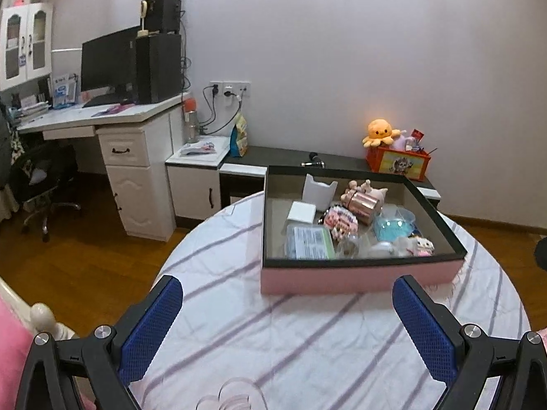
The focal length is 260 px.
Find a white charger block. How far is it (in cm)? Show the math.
Location: (302, 211)
Edge pixels: (289, 210), (314, 215)
Apparent size = √((314 - 289)² + (215 - 210)²) = 25 px
Actual size ≈ 3.9 cm
Distance from the camera = focal length × actual size / apparent size = 260 × 3.9 / 25 = 40.6 cm
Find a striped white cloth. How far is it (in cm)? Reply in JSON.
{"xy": [312, 349], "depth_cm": 22.8}
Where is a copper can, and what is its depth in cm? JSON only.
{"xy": [362, 203], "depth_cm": 39.9}
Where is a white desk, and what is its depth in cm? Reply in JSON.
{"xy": [126, 139], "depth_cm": 97.4}
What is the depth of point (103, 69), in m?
1.118
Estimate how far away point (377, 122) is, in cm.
125.3
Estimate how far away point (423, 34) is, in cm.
105.7
